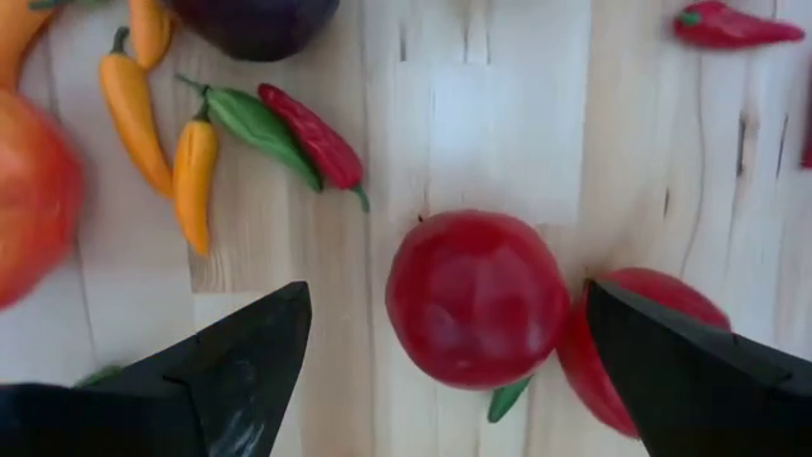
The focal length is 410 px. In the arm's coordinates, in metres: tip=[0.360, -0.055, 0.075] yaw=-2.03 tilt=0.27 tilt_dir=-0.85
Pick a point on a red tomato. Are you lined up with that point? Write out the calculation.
Red tomato: at (476, 298)
Where the gripper would land: (432, 276)
Offset right in the picture ≈ 0.014 m
Offset up in the picture ≈ -0.006 m
Picture right, in the arm's axes = (cos(yaw), sin(yaw)) = (cos(-2.03), sin(-2.03)) = (-0.443, -0.896)
Picture up, in the arm's axes = (-sin(yaw), cos(yaw)) = (0.896, -0.443)
Move = offset right × picture right + offset up × picture up = 0.014 × (-0.443, -0.896) + (-0.006) × (0.896, -0.443) = (-0.012, -0.010) m
New position = tip + move = (0.360, -0.055) + (-0.012, -0.010) = (0.348, -0.065) m
Distance to move = √((-0.012)² + (-0.010)²) = 0.016 m
Lined up (within 0.02 m)? 0.016 < 0.02, so yes
